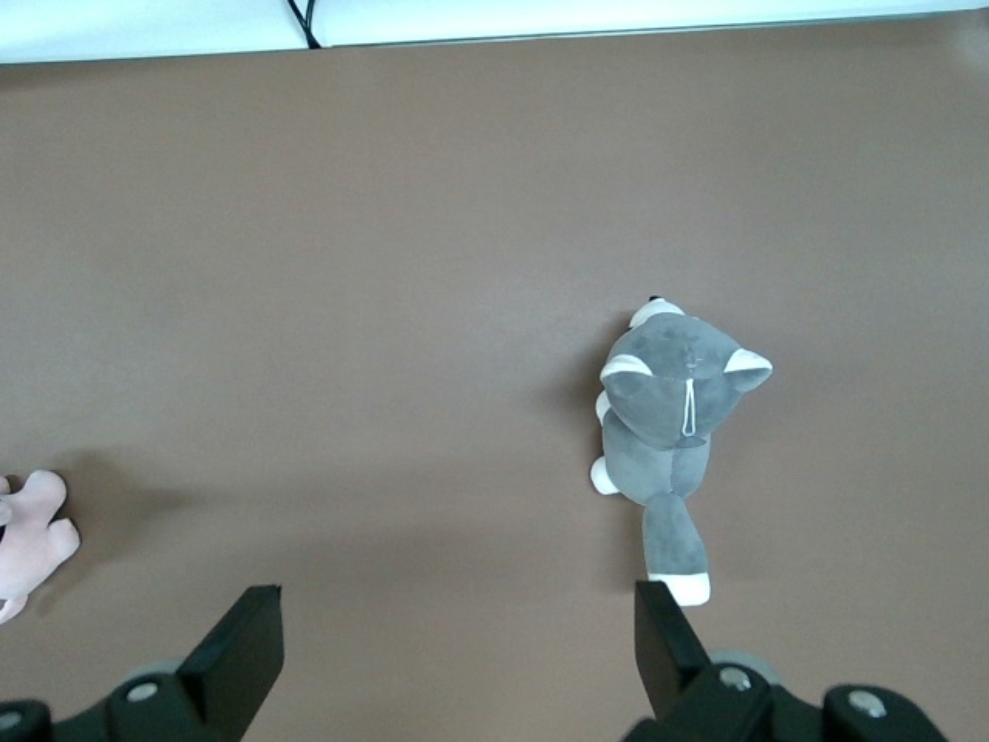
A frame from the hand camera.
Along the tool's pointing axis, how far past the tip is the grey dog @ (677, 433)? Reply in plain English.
Moving straight along its axis, the tool tip reaches the level of the grey dog @ (677, 433) after 0.34 meters.

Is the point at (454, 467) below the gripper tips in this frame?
Nope.

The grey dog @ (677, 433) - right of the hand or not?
yep

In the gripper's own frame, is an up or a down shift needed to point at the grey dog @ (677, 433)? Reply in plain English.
In gripper coordinates, the vertical direction toward the grey dog @ (677, 433) is down.

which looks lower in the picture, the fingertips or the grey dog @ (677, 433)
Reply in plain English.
The fingertips are lower in the picture.

